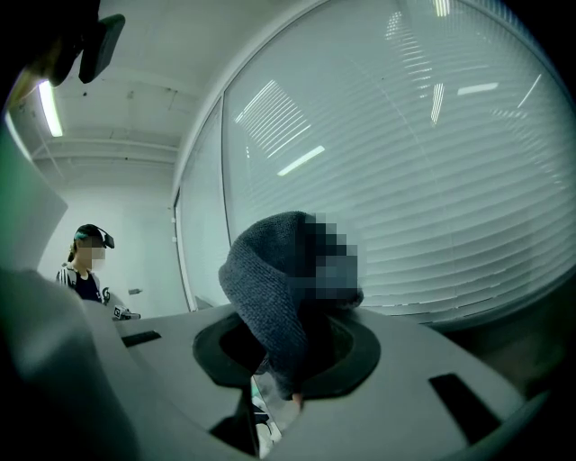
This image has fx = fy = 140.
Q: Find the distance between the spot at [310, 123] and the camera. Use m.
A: Roughly 0.295 m
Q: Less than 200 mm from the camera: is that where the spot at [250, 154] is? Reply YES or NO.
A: NO
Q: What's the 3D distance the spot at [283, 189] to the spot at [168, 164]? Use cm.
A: Roughly 317.6 cm
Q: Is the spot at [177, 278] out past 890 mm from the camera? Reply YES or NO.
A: YES
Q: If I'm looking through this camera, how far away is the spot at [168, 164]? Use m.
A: Roughly 2.048 m
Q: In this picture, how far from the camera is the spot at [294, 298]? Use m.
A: Roughly 0.079 m
